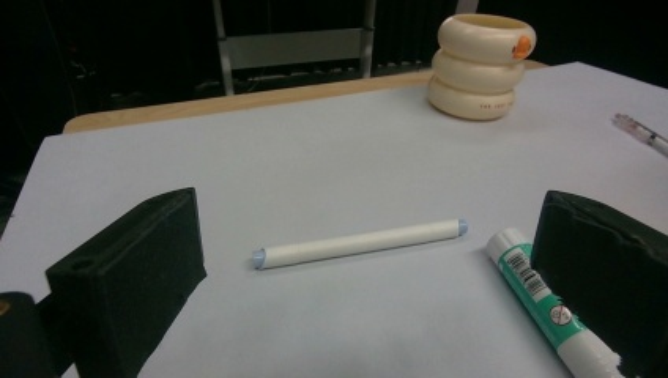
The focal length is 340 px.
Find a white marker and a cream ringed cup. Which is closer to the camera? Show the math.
White marker: pixel (358, 243), depth ≈ 22.8 cm
Cream ringed cup: pixel (481, 66), depth ≈ 36.3 cm
Compare the depths: 22.8 < 36.3
Closer: white marker
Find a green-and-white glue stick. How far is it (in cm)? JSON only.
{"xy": [542, 300], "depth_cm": 18.2}
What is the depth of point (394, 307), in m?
0.196
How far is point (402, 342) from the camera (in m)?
0.179
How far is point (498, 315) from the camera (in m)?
0.194
